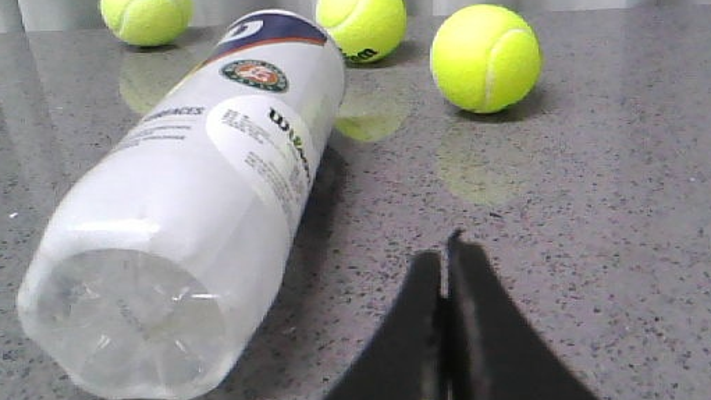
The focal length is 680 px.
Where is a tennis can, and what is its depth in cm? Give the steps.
Location: (206, 197)
Opposite edges: (111, 150), (286, 261)
Apparent span = sqrt((286 - 111)^2 + (261 - 150)^2) = 207 px
Real span: about 6.8 cm
Depth = focal length * real span / apparent span = 680 * 6.8 / 207 = 22.3 cm
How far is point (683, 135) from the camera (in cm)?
38.9
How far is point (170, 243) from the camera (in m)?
0.192
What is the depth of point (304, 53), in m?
0.333
